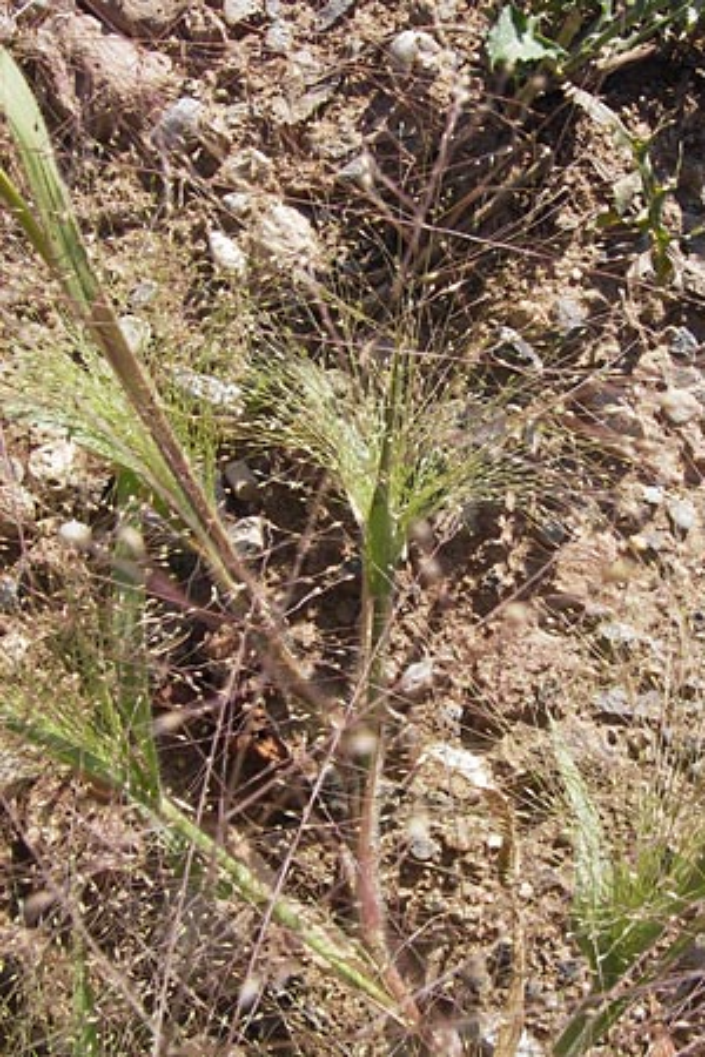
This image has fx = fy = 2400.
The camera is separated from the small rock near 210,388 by 98.5cm.
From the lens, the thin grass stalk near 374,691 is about 95.3cm away.
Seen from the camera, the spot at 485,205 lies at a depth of 107.4cm.
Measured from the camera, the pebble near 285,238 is 106.1cm away.
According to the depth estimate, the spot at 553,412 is 103.5cm from the camera.
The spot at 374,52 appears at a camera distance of 112.7cm.
